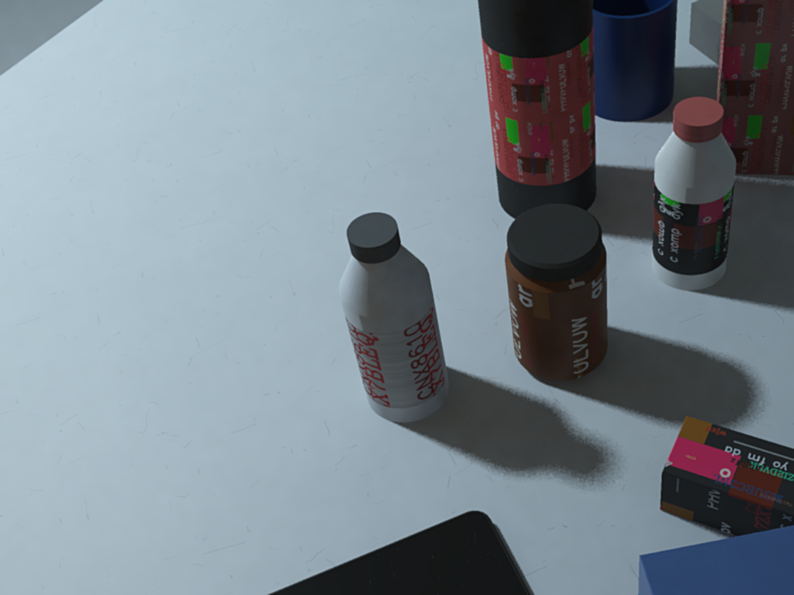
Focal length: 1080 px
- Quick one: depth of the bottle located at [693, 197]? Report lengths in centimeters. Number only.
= 68.9
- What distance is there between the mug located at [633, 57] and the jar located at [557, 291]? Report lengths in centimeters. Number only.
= 28.5
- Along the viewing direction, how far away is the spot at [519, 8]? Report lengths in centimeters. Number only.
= 68.5
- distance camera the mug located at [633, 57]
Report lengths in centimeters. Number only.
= 84.2
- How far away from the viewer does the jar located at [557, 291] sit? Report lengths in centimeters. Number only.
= 64.4
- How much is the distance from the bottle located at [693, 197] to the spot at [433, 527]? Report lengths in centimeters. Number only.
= 26.6
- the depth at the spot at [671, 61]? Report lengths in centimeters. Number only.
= 86.4
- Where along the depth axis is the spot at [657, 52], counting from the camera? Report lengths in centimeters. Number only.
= 84.4
